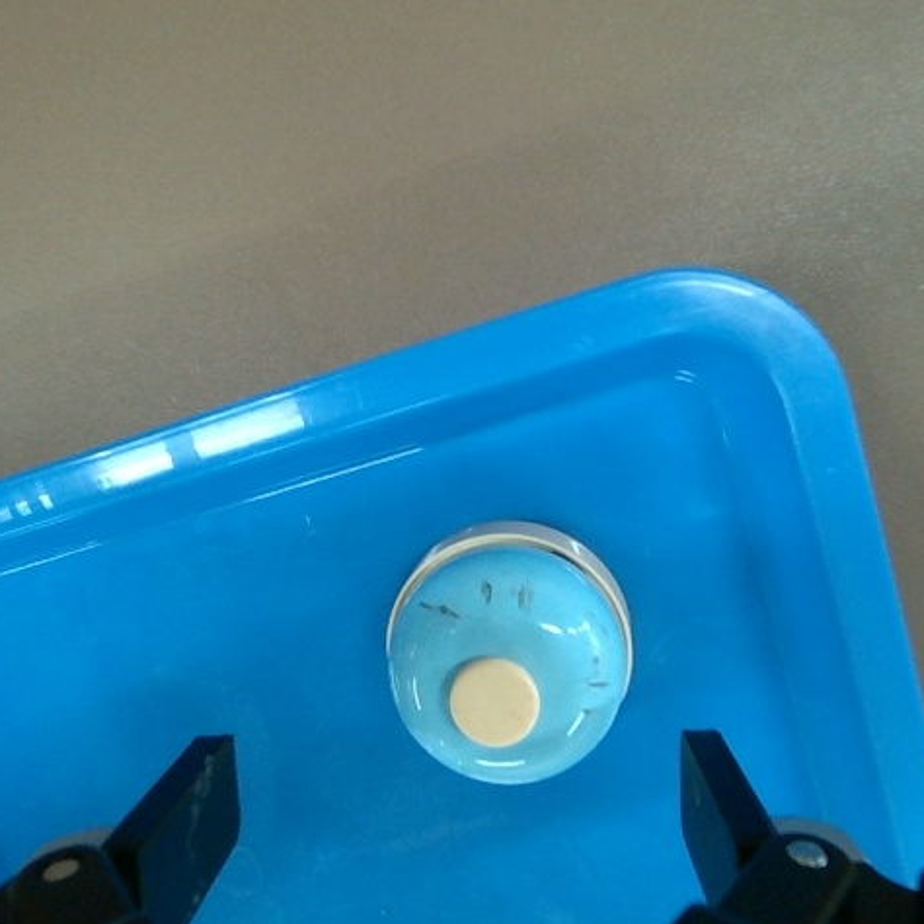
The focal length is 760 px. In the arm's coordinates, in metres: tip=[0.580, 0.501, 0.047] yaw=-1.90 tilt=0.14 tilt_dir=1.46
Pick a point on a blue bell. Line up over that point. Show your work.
Blue bell: at (511, 652)
Where the gripper would land: (460, 738)
Error right in the image: about 0.011 m
Error up in the image: about 0.018 m
Image right, in the arm's axes = (cos(yaw), sin(yaw)) = (cos(-1.90), sin(-1.90)) = (-0.323, -0.946)
Image up, in the arm's axes = (-sin(yaw), cos(yaw)) = (0.946, -0.323)
Move = error right * image right + error up * image up = 0.011 * (-0.323, -0.946) + 0.018 * (0.946, -0.323) = (0.013, -0.016) m
Target = tip + move = (0.580, 0.501) + (0.013, -0.016) = (0.593, 0.485) m
Length of the move = sqrt(0.013^2 + (-0.016)^2) = 0.021 m
Lined up before moving (within 0.02 m)? 0.021 >= 0.02, so no
